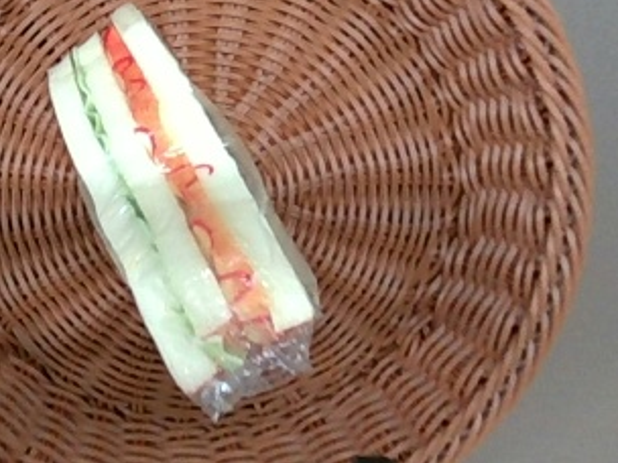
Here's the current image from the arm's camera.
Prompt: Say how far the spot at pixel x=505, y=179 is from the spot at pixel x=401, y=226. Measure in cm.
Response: 4.7

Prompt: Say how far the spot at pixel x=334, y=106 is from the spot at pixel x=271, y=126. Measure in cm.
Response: 2.7

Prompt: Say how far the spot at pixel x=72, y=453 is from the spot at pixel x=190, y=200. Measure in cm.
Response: 15.0

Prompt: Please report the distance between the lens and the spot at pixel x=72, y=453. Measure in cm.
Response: 33.1

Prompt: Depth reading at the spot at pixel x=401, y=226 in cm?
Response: 35.1

